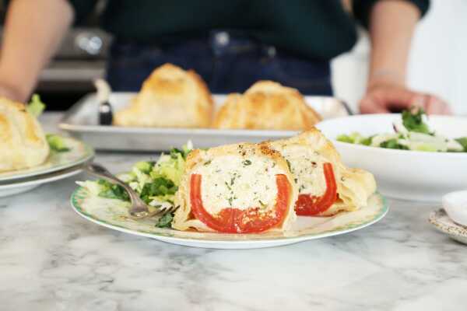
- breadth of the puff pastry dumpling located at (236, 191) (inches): 4
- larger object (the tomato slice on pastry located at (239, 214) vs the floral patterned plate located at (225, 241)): floral patterned plate
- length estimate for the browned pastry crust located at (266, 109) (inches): 5
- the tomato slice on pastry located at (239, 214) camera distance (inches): 31
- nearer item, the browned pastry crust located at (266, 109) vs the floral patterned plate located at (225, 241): floral patterned plate
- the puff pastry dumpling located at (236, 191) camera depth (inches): 31
